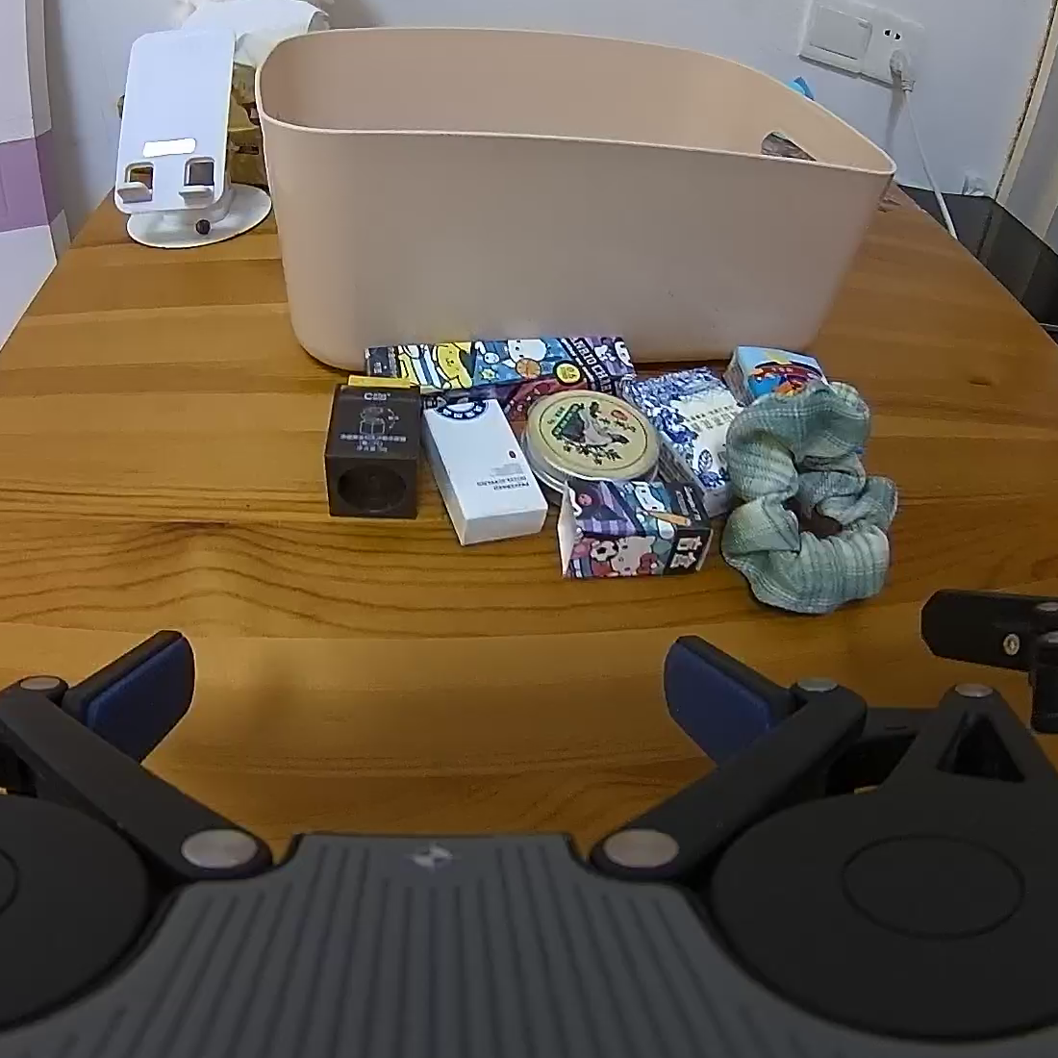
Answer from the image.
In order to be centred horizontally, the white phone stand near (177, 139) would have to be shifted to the right.
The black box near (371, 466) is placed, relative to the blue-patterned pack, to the left in this shot.
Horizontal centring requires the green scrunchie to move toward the left.
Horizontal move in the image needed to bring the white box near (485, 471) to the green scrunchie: right.
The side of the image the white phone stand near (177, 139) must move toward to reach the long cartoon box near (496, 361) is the right.
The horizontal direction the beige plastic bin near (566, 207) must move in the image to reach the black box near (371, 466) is left.
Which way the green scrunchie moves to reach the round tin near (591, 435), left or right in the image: left.
